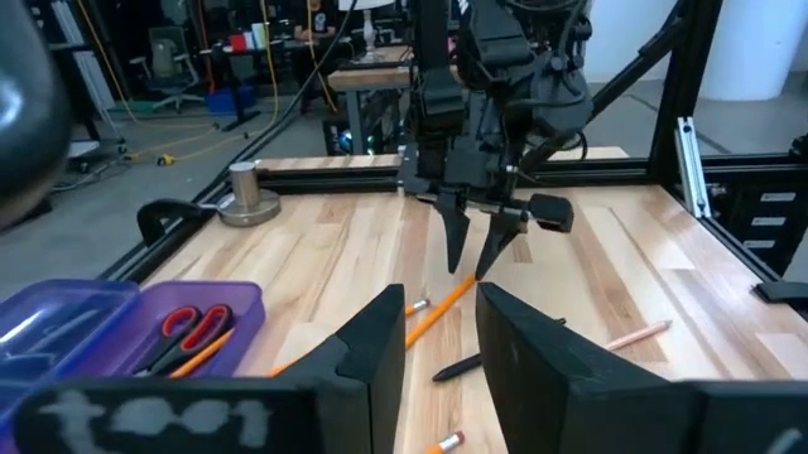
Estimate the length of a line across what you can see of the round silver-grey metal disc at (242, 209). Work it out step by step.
True span ≈ 9.3 cm
Edges: (218, 212), (279, 205)
Apparent span = √((279 - 218)² + (212 - 205)²) = 61 px
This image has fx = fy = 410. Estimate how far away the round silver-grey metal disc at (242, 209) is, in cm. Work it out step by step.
Depth = focal length × true span / apparent span = 410 × 9.3 / 61 = 62.5 cm
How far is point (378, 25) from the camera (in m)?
2.253
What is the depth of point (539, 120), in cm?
38.1
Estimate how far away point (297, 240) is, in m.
0.581
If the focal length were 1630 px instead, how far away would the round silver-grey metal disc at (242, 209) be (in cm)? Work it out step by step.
Depth = focal length × true span / apparent span = 1630 × 9.3 / 61 = 248.5 cm
